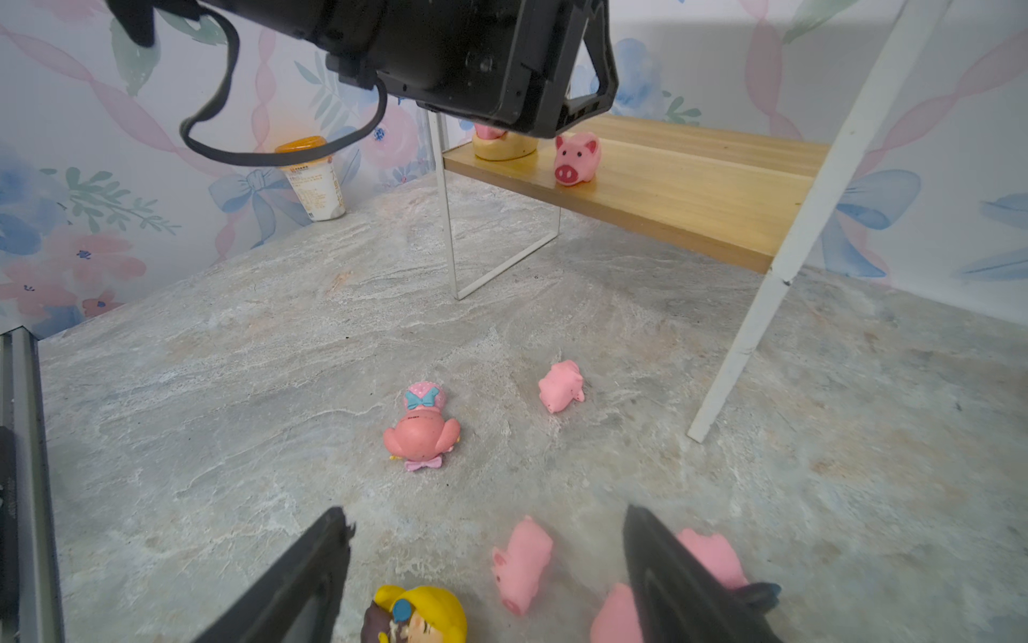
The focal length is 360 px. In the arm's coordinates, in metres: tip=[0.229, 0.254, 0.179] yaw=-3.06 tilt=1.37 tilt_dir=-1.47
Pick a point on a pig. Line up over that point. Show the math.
Pig: at (519, 566)
Spot straight below the gripper: below the image
Gap right in the image ≈ 0.006 m
Gap up in the image ≈ 0.042 m
Image right, in the arm's axes = (cos(yaw), sin(yaw)) = (cos(-3.06), sin(-3.06)) = (-0.997, -0.082)
Image up, in the arm's axes = (-sin(yaw), cos(yaw)) = (0.082, -0.997)
Move = gap right × image right + gap up × image up = 0.006 × (-0.997, -0.082) + 0.042 × (0.082, -0.997) = (-0.003, -0.042) m
New position = tip + move = (0.229, 0.254) + (-0.003, -0.042) = (0.226, 0.212) m
Distance to move = √((-0.003)² + (-0.042)²) = 0.042 m
Lined up before the move (within 0.02 m)? 0.042 ≥ 0.02, so no
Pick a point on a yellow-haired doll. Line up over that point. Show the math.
Yellow-haired doll: at (419, 614)
Spot straight below the gripper: below the image
Gap right in the image ≈ -0.048 m
Gap up in the image ≈ 0.019 m
Image right, in the arm's axes = (cos(yaw), sin(yaw)) = (cos(-3.06), sin(-3.06)) = (-0.997, -0.082)
Image up, in the arm's axes = (-sin(yaw), cos(yaw)) = (0.082, -0.997)
Move = gap right × image right + gap up × image up = -0.048 × (-0.997, -0.082) + 0.019 × (0.082, -0.997) = (0.049, -0.015) m
New position = tip + move = (0.229, 0.254) + (0.049, -0.015) = (0.278, 0.239) m
Distance to move = √(0.049² + (-0.015)²) = 0.051 m
Lined up before the move (within 0.02 m)? 0.051 ≥ 0.02, so no
